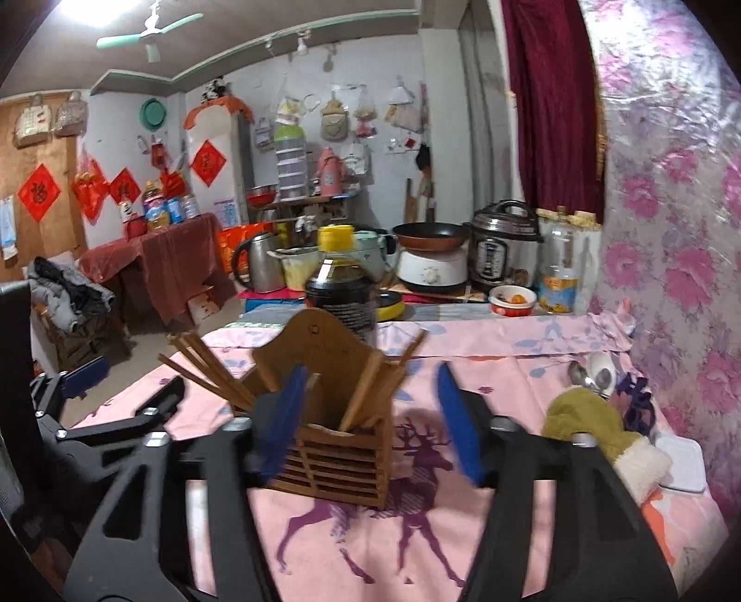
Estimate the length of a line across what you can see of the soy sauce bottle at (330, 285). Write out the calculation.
True size ≈ 6.8 cm
Endpoints: (305, 285), (375, 285)
Apparent size = 375 - 305 = 70 px
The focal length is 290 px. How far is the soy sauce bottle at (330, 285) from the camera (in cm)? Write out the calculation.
Depth = focal length · true size / apparent size = 290 · 6.8 / 70 = 28.2 cm
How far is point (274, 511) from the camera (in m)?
0.223
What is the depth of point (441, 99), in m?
1.763
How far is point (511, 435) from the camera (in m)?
0.064
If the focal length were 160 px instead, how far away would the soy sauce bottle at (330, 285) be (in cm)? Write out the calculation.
Depth = focal length · true size / apparent size = 160 · 6.8 / 70 = 15.5 cm
